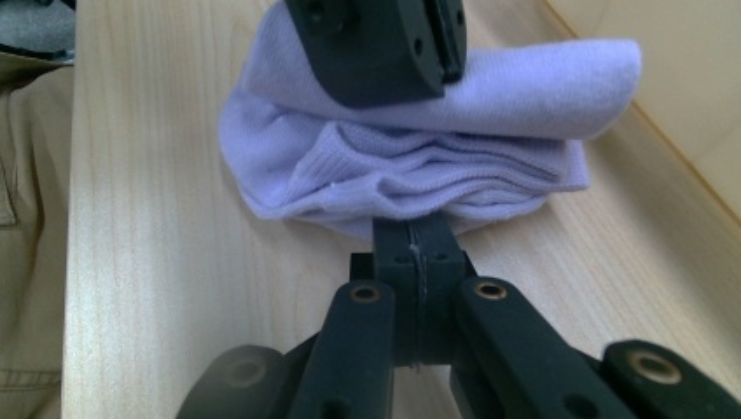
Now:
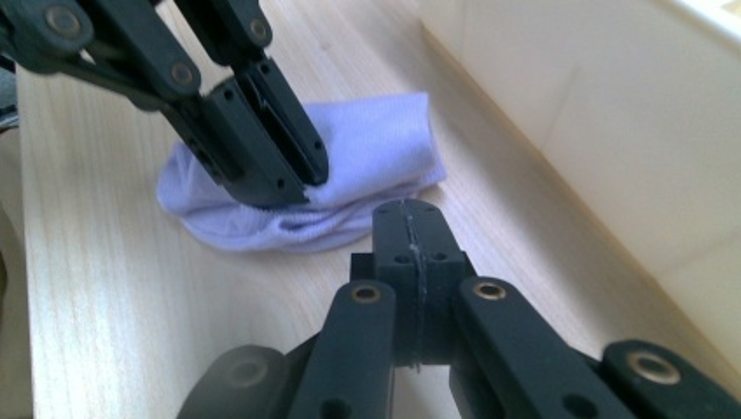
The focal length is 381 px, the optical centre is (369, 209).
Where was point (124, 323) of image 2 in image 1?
[171, 299]
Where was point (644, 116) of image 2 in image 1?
out of view
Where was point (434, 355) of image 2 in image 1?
on the gripper
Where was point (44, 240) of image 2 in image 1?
[90, 188]
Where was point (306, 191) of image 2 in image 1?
moved
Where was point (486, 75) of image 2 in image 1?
hidden
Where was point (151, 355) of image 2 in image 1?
[199, 342]
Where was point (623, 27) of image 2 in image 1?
out of view
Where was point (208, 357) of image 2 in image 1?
hidden
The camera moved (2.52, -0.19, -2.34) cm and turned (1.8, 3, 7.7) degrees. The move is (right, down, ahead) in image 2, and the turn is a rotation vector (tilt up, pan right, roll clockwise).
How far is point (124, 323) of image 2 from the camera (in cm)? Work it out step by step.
Match in image 1: (171, 299)
Lens distortion: small
Corrected for the turn = (171, 299) rotated by (-1.8, -3, -7.7) degrees = (158, 343)
Disparity in x = 158 - 124 = 34 px
Pixels from centre = 158 - 369 = -211 px
Depth = (focal length * move right - pixels from centre * move ahead) / disparity = (381 * 2.52 - (-211) * (-2.34)) / 34 = (960.12 - 493.74) / 34 = 466.38 / 34 = 13.7 cm
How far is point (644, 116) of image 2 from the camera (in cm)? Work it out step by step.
Match in image 1: out of view, so can't triangulate
Estimated depth: about 9.6 cm
